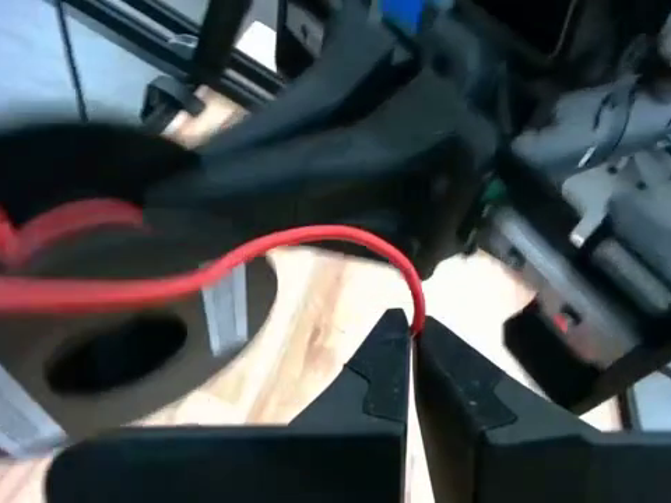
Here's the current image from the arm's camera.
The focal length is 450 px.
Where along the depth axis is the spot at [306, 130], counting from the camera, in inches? The camera is 4.6 inches from the spot at [306, 130].
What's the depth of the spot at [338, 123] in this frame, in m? 0.122 meters from the camera.
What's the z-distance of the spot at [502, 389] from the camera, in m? Depth: 0.065 meters.
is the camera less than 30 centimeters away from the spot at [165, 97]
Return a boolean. false
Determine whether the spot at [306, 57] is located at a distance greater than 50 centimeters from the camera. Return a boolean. false
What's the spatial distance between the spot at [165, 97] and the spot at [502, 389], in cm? It's about 54.7 centimeters.
